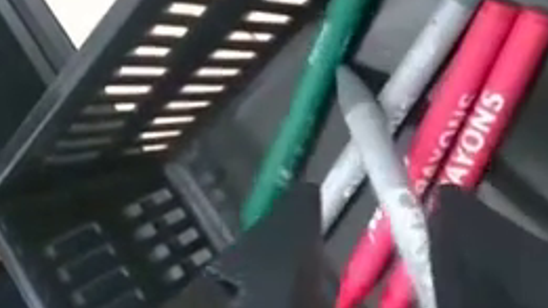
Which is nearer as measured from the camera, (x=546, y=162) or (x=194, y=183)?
(x=546, y=162)

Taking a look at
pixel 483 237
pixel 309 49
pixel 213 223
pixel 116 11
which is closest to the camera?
pixel 483 237

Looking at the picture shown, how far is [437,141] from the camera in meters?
0.149

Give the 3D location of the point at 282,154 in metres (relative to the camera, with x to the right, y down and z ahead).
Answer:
(0.003, 0.000, 0.176)

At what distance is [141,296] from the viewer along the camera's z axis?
18.0cm

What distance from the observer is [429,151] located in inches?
5.93

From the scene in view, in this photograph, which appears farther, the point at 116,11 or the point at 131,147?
the point at 131,147

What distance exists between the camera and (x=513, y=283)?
0.241ft

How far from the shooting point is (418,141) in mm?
153

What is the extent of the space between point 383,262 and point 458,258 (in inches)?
2.97

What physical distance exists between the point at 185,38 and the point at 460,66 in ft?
0.196

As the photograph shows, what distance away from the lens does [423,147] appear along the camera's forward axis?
0.497 ft

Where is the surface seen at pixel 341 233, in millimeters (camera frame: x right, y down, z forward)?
(17, 20, 176)

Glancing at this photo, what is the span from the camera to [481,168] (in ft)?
0.489

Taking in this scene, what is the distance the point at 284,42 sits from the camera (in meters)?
0.171

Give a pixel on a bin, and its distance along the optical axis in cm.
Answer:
(221, 28), 15.2 cm

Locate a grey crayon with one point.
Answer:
(387,185)

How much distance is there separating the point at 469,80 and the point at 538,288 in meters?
0.079

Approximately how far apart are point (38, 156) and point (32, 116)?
12mm
